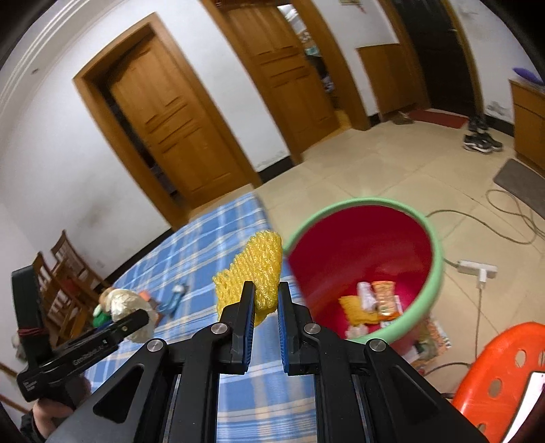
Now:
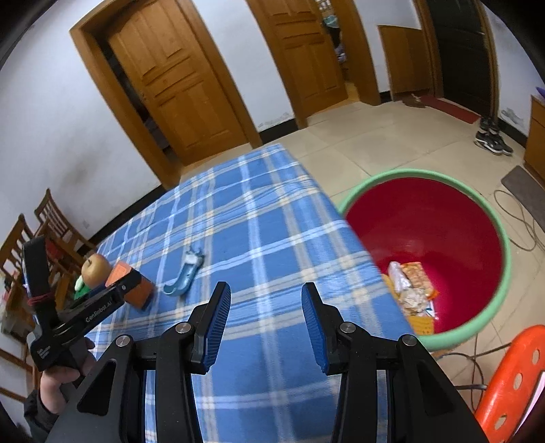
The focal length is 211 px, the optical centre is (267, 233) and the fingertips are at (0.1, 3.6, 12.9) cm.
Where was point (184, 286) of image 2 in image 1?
[172, 307]
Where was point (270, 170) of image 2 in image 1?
[239, 217]
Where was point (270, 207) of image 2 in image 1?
[233, 248]
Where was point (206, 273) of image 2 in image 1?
[187, 298]
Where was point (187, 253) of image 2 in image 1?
[176, 284]
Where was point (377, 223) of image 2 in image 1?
[340, 251]
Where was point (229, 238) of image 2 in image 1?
[205, 273]
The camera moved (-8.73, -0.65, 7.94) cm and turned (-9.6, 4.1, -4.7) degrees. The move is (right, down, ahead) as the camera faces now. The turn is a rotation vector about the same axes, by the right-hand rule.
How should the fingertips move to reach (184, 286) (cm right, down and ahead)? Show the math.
Match in image 1: (172, 307)
Lens distortion: too large to triangulate
Depth ≈ 23.2 cm
Right of the camera ≈ -10.0 cm
Down from the camera ≈ 6.3 cm
From the fingertips = (right, down, depth) − fingertips = (-10.0, 6.3, 23.2) − (0.1, 3.6, 12.9) = (-10.1, 2.7, 10.3) cm
Is that point where the fingertips would close? no
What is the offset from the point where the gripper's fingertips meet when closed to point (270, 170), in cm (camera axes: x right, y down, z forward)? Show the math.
Match in image 1: (239, 217)
Lens distortion: small
With the camera's turn undone = (239, 217) rotated by (9.6, -4.1, 4.7) degrees = (225, 177)
Shift in x = 225 − 270 = -45 px
Pixels from centre = 225 − 267 = -42 px
Depth = (focal length × move right − pixels from centre × move ahead) ÷ shift = (211 × (-8.73) − (-42) × 7.94) ÷ (-45) = (-1842.03 − (-333.48)) ÷ (-45) = -1508.55 ÷ (-45) = 33.5 cm
Right of the camera ≈ 0.5 cm
Down from the camera ≈ -10.2 cm
From the fingertips = (right, down, depth) − fingertips = (0.5, -10.2, 33.5) − (0.1, 3.6, 12.9) = (0.4, -13.8, 20.6) cm
Is that point where the fingertips would close? no
